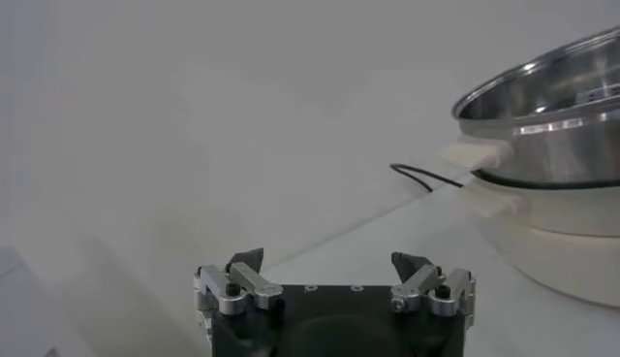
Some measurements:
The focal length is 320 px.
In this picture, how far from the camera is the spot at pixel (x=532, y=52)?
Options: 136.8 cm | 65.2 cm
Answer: 65.2 cm
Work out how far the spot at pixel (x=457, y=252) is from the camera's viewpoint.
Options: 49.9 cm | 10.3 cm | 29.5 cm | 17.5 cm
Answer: 49.9 cm
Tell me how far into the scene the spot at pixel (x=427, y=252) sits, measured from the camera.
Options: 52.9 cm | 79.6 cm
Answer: 52.9 cm
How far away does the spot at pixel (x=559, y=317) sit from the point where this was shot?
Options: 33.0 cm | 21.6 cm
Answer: 33.0 cm
